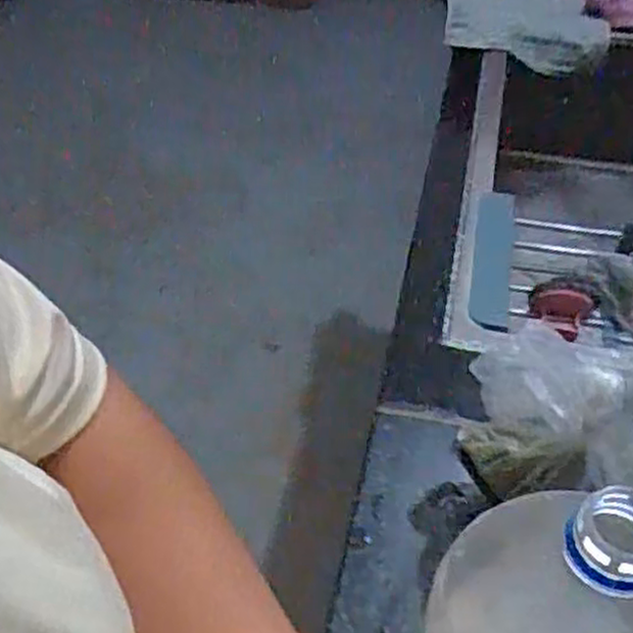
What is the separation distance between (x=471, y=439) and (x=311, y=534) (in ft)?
0.48

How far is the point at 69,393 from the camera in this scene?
306 mm

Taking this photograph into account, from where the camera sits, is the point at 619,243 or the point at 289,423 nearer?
the point at 289,423

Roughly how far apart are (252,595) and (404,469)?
1.021ft

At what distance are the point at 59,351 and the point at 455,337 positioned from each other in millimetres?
467

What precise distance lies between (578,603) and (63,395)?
258mm

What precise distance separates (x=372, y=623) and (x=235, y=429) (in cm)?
19.6

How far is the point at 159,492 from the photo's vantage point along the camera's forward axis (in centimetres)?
32.5

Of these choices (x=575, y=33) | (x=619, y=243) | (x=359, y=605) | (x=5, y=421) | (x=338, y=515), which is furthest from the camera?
(x=575, y=33)

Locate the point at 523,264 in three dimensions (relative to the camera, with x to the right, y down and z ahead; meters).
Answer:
(0.234, -0.058, 0.879)

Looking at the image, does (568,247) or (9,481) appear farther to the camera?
(568,247)

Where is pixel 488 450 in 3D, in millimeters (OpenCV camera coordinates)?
(135, 106, 607)

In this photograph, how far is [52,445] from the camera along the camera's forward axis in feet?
0.99

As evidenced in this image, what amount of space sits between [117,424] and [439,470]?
1.131 feet

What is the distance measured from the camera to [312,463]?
64.1cm

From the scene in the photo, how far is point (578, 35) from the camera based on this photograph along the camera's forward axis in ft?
3.50

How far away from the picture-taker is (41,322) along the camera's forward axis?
294mm

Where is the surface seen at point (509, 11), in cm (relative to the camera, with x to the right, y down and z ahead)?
(24.3, -38.3, 98.3)

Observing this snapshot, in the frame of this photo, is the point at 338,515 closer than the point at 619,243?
Yes

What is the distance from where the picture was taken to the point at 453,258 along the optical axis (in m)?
0.81

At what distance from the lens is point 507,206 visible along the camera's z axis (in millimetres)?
872

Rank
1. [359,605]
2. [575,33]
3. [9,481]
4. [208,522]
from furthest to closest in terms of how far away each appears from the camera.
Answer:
[575,33]
[359,605]
[208,522]
[9,481]

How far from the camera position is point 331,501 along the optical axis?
2.021 ft
